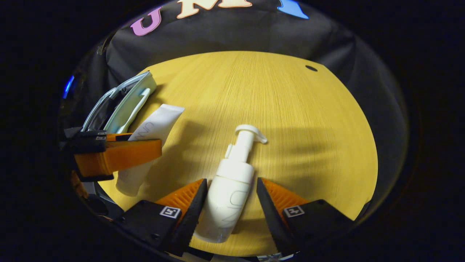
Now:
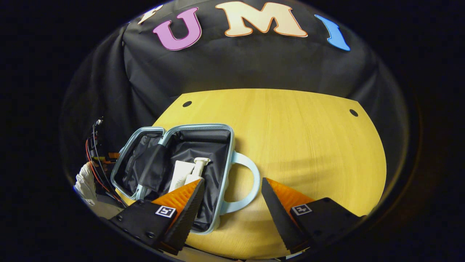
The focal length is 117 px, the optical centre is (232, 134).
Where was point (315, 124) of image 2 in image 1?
[244, 72]
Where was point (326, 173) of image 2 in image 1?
[235, 112]
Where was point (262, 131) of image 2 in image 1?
[184, 82]
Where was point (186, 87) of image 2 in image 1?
[150, 61]
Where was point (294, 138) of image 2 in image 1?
[210, 82]
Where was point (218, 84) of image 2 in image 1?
[173, 55]
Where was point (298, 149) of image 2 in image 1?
[209, 90]
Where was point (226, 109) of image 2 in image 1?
[169, 72]
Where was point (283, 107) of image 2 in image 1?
[218, 63]
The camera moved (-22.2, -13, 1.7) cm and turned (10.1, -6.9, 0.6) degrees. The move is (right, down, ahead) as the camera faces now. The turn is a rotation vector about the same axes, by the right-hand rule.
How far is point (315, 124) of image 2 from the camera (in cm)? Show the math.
Match in image 1: (244, 72)
Lens distortion: too large to triangulate
Estimated depth ≈ 34.7 cm
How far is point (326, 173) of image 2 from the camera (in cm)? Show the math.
Match in image 1: (235, 112)
Lens distortion: too large to triangulate
Estimated depth ≈ 22.8 cm
